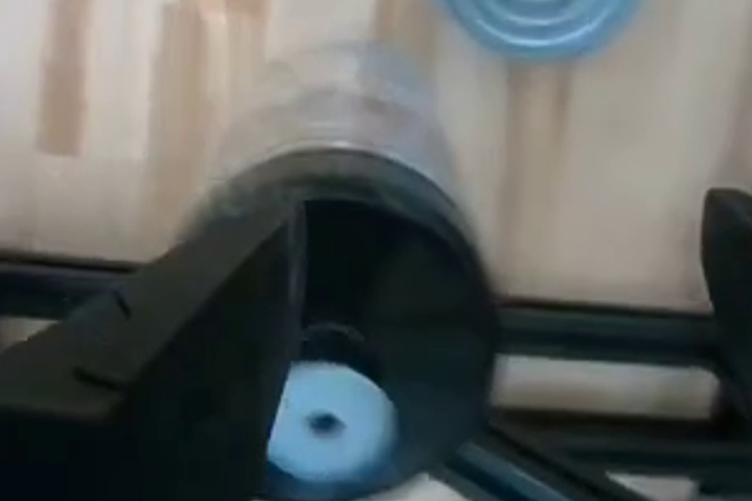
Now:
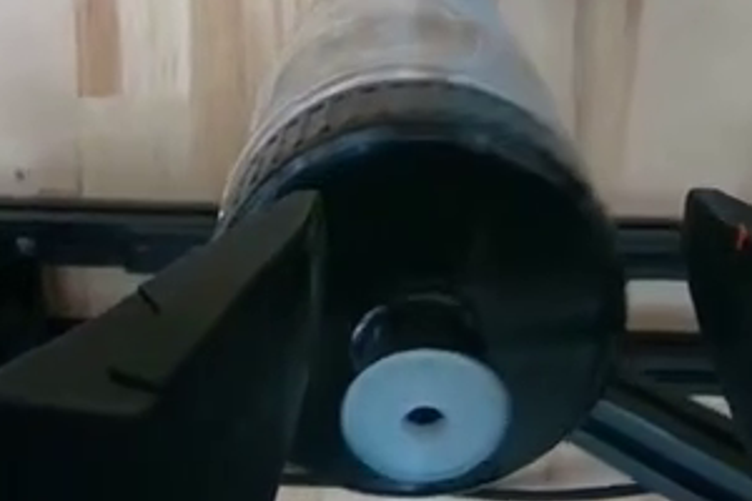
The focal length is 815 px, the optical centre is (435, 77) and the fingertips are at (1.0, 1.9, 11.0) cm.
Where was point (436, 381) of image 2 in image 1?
[338, 392]
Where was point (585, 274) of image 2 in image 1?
[469, 329]
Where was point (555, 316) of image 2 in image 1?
[442, 357]
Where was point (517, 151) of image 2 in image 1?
[424, 216]
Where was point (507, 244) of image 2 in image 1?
[406, 293]
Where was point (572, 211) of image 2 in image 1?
[461, 272]
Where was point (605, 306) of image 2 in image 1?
[486, 358]
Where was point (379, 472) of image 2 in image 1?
[284, 469]
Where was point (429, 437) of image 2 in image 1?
[329, 441]
